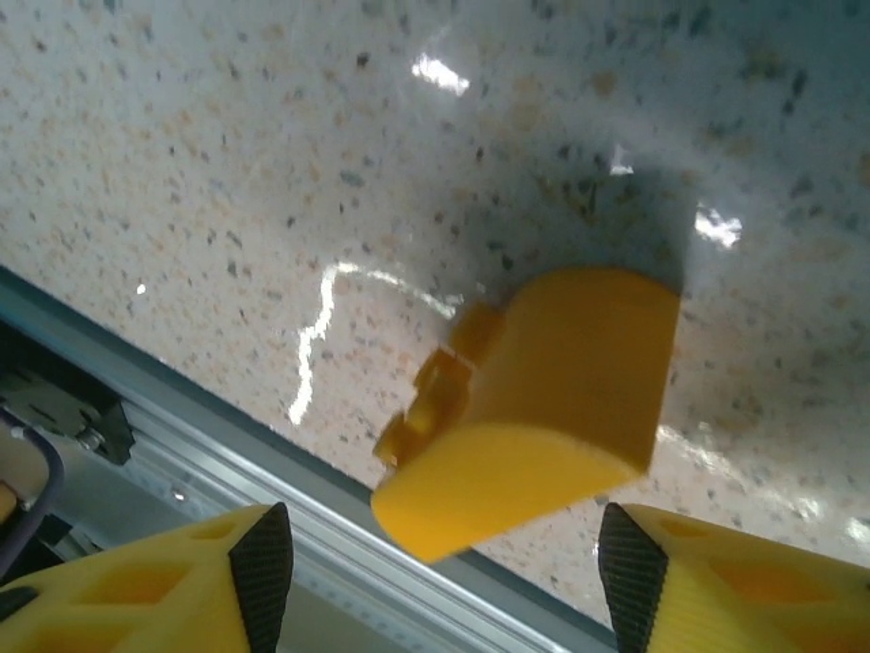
How far do the arm's fingertips sit from the orange-yellow brick seen at 558,380? 4.2 cm
